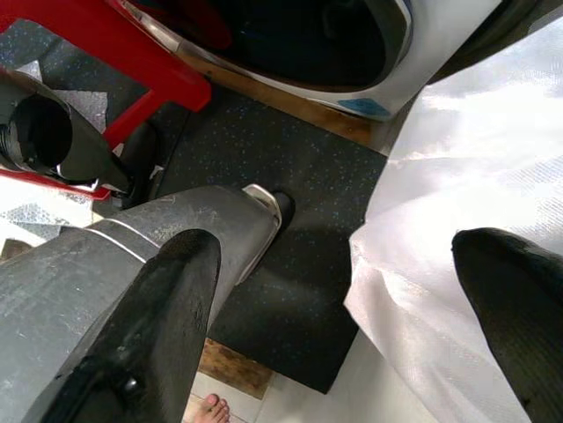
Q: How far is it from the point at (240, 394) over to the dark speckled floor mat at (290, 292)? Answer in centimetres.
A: 30.4
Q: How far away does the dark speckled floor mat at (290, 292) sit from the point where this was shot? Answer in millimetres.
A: 692
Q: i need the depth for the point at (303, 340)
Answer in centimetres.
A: 69.6
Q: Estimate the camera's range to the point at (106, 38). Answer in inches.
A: 17.8
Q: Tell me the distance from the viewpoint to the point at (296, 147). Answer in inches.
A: 26.5
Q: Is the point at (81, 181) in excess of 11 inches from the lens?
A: Yes.
